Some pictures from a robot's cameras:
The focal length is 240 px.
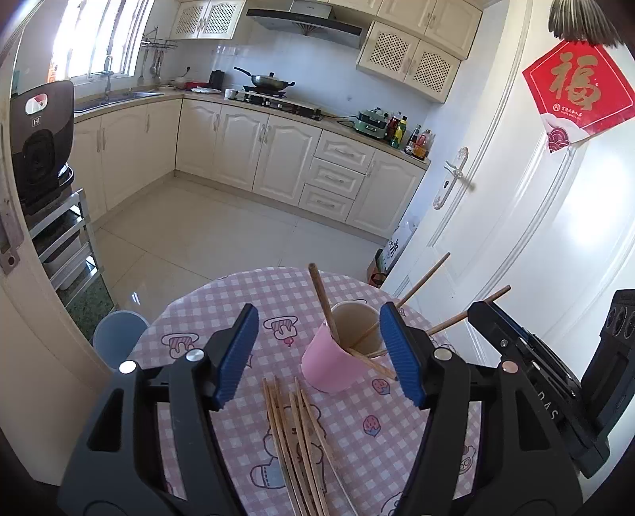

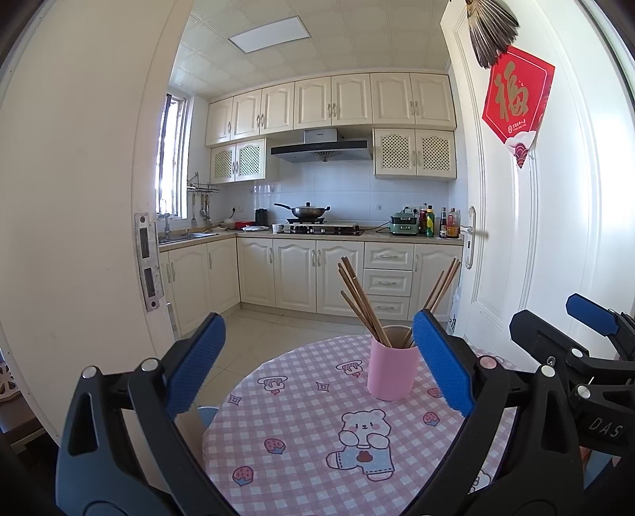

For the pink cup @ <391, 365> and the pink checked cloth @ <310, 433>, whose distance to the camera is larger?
pink cup
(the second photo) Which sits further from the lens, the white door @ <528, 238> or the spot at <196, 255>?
spot at <196, 255>
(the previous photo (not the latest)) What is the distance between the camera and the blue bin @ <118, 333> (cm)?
61.4
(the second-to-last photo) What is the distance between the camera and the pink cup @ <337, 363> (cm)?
23.6
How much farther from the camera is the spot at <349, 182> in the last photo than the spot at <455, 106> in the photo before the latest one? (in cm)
105.9
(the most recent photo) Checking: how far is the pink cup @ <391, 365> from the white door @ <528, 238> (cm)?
51.4
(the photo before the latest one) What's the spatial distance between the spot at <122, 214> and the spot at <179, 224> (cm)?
47.3
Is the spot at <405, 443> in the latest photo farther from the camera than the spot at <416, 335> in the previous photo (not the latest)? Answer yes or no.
yes
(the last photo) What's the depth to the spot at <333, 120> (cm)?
199.1
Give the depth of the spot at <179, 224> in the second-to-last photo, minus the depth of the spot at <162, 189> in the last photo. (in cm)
-59.6
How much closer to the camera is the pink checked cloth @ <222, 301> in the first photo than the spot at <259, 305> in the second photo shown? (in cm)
195.3
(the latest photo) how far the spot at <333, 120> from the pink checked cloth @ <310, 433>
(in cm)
220.9
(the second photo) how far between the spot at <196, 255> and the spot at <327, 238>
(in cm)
105.9
